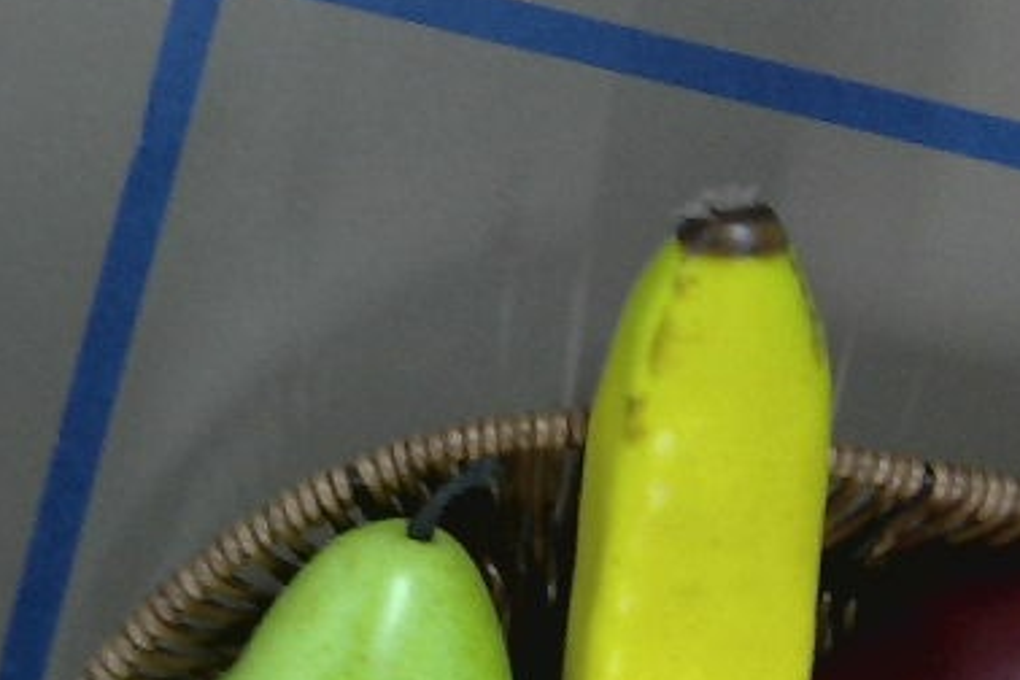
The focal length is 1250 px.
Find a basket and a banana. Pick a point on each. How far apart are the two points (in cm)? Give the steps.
Basket: pixel (891, 503), depth ≈ 23.0 cm
Banana: pixel (705, 462), depth ≈ 18.9 cm
Offset in the image plane ≈ 4.8 cm
Depth offset = 23.0 - 18.9 = 4.1 cm
Straight-line distance = sqrt(offset in the image plane^2 + depth offset^2) = sqrt(4.8^2 + 4.1^2) = 6.3 cm
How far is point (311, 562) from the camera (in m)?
0.222
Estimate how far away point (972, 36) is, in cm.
26.8
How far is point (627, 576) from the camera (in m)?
0.193
